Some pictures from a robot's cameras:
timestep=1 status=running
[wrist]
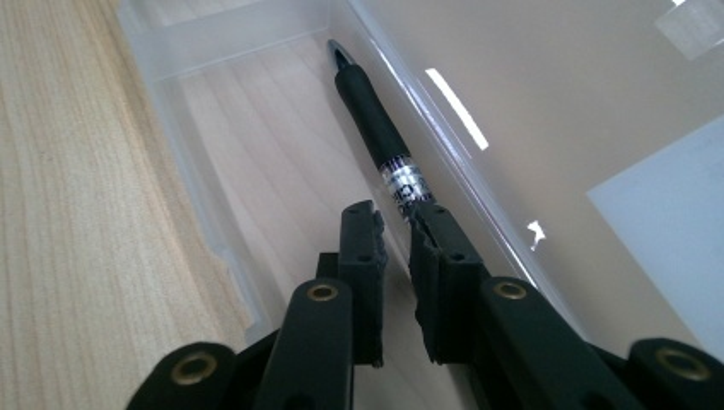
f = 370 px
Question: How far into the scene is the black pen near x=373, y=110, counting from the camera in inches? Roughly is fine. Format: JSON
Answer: {"answer_in": 4}

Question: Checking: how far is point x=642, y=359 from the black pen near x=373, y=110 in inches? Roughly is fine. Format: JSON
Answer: {"answer_in": 3}

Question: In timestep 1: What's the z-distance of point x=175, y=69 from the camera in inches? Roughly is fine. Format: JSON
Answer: {"answer_in": 5}

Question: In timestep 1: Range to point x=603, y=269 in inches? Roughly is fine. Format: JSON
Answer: {"answer_in": 5}

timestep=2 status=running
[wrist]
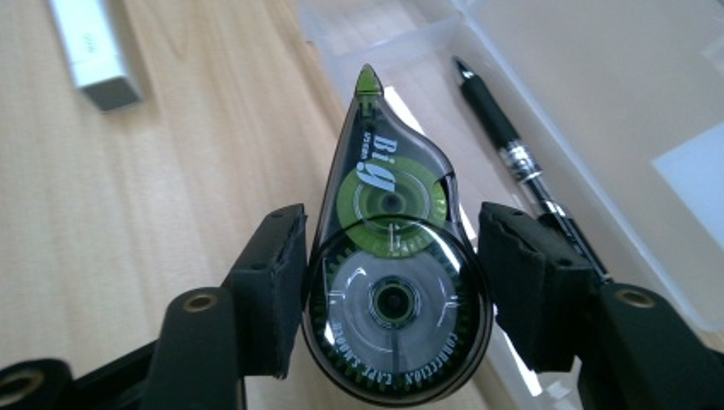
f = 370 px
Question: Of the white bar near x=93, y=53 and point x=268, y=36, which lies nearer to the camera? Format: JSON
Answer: {"answer": "white bar near x=93, y=53"}

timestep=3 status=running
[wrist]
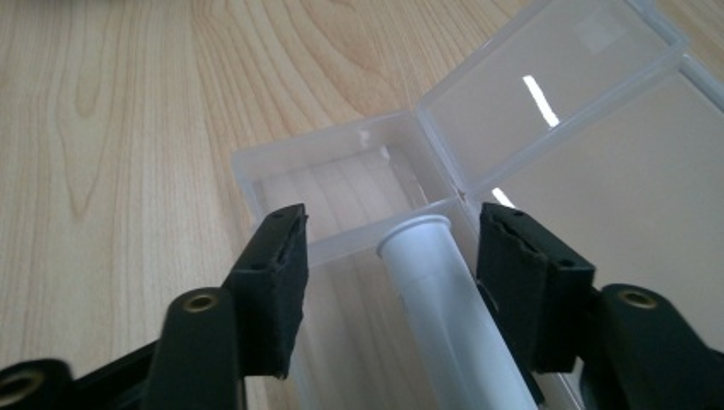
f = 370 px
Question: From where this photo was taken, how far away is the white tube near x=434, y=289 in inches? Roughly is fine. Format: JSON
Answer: {"answer_in": 4}

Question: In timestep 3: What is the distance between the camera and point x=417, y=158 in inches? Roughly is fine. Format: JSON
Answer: {"answer_in": 6}

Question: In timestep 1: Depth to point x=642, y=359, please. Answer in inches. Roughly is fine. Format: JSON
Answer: {"answer_in": 2}

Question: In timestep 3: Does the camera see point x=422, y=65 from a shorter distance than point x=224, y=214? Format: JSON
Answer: {"answer": false}

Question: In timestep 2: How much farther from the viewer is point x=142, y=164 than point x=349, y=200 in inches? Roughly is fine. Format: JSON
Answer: {"answer_in": 3}

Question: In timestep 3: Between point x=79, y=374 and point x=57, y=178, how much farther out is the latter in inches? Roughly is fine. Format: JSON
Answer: {"answer_in": 1}

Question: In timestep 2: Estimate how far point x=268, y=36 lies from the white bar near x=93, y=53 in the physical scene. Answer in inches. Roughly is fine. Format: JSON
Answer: {"answer_in": 3}

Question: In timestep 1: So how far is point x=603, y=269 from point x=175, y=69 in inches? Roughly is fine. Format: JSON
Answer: {"answer_in": 6}

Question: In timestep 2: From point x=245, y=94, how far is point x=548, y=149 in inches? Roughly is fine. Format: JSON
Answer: {"answer_in": 6}

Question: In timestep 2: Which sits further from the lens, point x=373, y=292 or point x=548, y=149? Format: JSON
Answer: {"answer": "point x=548, y=149"}

